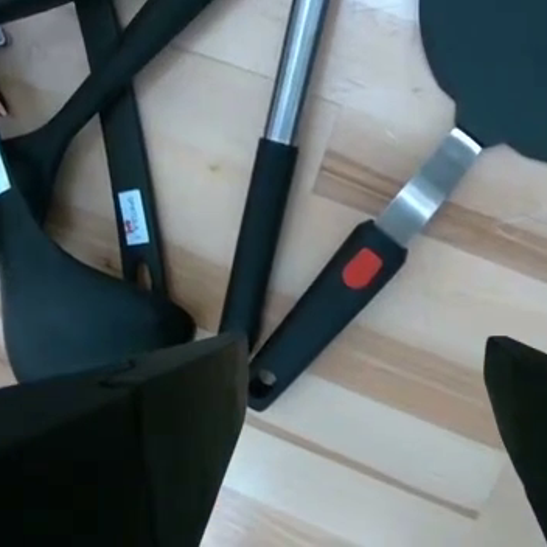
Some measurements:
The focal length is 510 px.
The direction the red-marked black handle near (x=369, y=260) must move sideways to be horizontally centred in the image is left.
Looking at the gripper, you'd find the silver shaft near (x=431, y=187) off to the right in this shot.
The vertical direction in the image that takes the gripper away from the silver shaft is down.
